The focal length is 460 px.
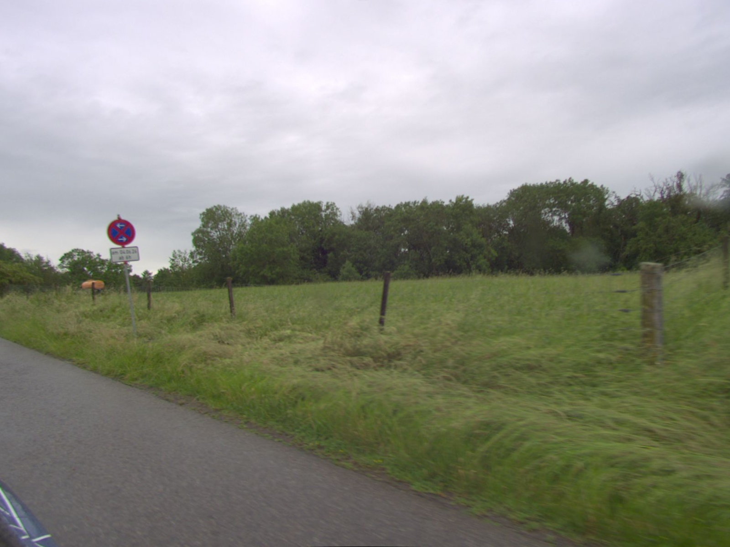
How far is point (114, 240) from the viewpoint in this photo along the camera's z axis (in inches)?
396

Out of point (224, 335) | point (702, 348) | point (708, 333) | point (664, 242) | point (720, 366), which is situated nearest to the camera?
point (720, 366)

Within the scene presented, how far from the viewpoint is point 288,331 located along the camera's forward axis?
7.93 m

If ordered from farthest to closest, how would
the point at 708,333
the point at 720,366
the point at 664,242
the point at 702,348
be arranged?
the point at 664,242 → the point at 708,333 → the point at 702,348 → the point at 720,366

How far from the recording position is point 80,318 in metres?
13.0

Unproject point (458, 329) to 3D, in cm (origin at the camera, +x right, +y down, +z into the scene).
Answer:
(119, 70, 582)

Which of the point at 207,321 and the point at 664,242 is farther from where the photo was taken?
the point at 664,242

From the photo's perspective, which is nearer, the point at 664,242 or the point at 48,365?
the point at 48,365

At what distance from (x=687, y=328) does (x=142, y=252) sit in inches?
403

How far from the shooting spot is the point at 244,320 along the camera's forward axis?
31.3ft

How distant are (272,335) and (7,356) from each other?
246 inches

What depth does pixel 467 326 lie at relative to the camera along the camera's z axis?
19.0 feet

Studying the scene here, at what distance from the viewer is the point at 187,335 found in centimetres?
941

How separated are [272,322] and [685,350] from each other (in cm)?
694

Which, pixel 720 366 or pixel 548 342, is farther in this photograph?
pixel 548 342

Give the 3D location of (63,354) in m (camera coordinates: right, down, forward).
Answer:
(-6.44, 1.69, 9.74)

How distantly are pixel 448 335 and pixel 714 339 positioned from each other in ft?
9.13

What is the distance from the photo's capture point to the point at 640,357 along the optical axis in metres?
4.89

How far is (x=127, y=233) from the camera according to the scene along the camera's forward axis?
10257mm

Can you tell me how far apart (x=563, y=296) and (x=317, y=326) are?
19.3 ft

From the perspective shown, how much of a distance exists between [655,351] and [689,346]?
522mm

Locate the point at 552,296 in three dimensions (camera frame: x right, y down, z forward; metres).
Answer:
(4.14, 0.51, 10.04)

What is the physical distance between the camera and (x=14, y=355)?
984 centimetres
